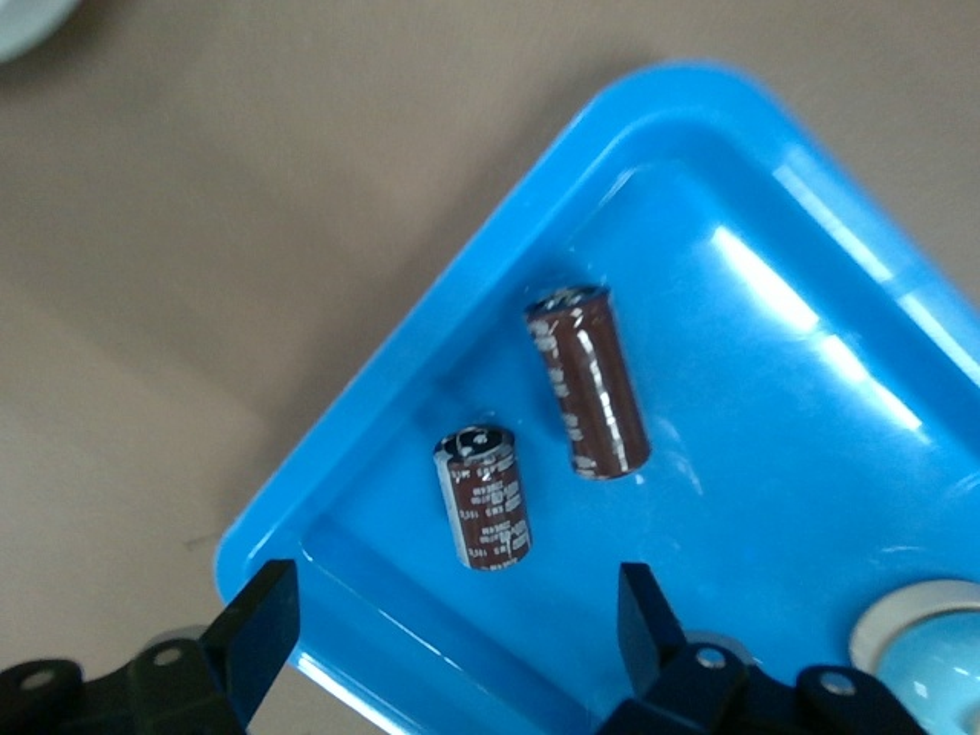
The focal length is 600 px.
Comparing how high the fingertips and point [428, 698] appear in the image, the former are higher.
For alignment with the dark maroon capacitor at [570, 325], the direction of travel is right.
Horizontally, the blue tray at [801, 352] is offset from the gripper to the right.
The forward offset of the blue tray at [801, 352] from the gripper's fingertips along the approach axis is 5 cm.
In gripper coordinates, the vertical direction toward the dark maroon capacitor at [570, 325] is up.
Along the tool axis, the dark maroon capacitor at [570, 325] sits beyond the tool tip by 2 cm.
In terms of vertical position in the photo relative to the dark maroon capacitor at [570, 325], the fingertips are further down.
